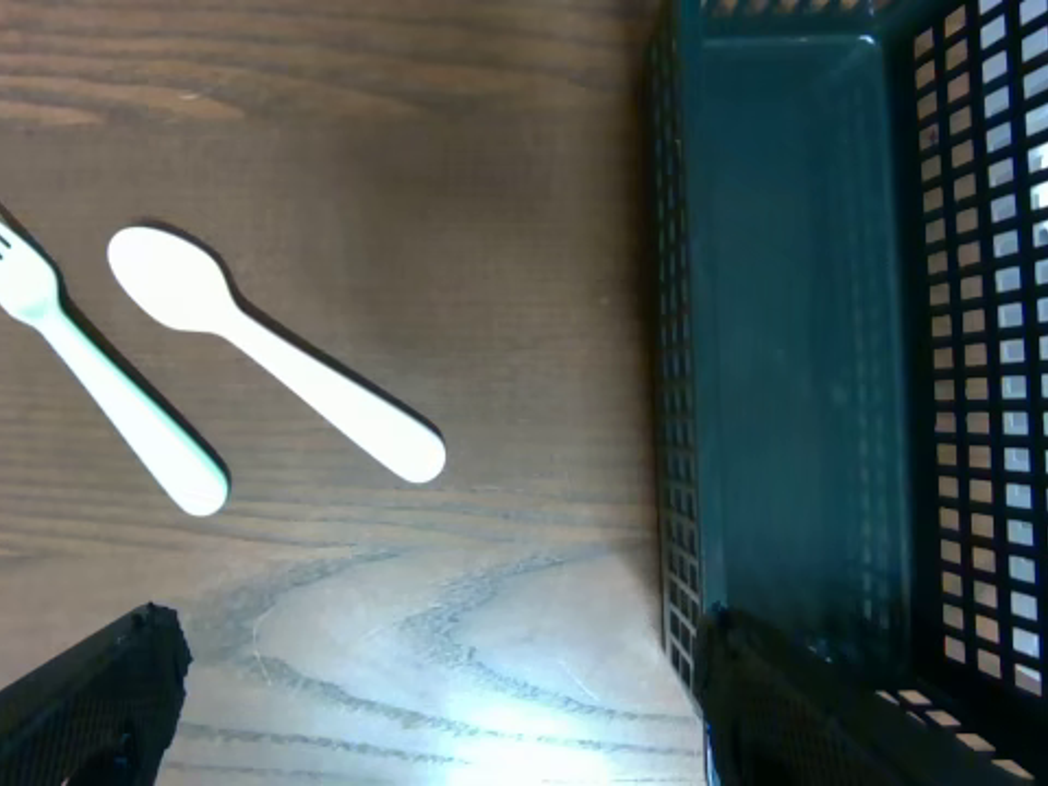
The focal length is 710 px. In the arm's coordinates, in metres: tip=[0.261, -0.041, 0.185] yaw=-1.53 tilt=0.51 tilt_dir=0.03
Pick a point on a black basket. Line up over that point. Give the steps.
Black basket: at (891, 228)
Going straight down, the gripper lands at: (426, 500)
Error right in the image ≈ 0.190 m
Error up in the image ≈ 0.112 m
Image right, in the arm's axes = (cos(yaw), sin(yaw)) = (cos(-1.53), sin(-1.53)) = (0.041, -0.999)
Image up, in the arm's axes = (-sin(yaw), cos(yaw)) = (0.999, 0.041)
Move = error right · image right + error up · image up = 0.190 · (0.041, -0.999) + 0.112 · (0.999, 0.041) = (0.120, -0.185) m
Goal = tip + move = (0.261, -0.041) + (0.120, -0.185) = (0.381, -0.226) m
Distance to move = √(0.120² + (-0.185)²) = 0.221 m
Lined up before moving (within 0.02 m)? 0.221 ≥ 0.02, so no
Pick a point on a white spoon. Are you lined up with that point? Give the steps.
White spoon: at (169, 274)
Going straight down, the gripper lands at: (426, 500)
Error right in the image ≈ -0.107 m
Error up in the image ≈ 0.092 m
Image right, in the arm's axes = (cos(yaw), sin(yaw)) = (cos(-1.53), sin(-1.53)) = (0.041, -0.999)
Image up, in the arm's axes = (-sin(yaw), cos(yaw)) = (0.999, 0.041)
Move = error right · image right + error up · image up = -0.107 · (0.041, -0.999) + 0.092 · (0.999, 0.041) = (0.088, 0.111) m
Goal = tip + move = (0.261, -0.041) + (0.088, 0.111) = (0.349, 0.070) m
Distance to move = √(0.088² + 0.111²) = 0.142 m
Lined up (within 0.02 m)? 0.142 ≥ 0.02, so no
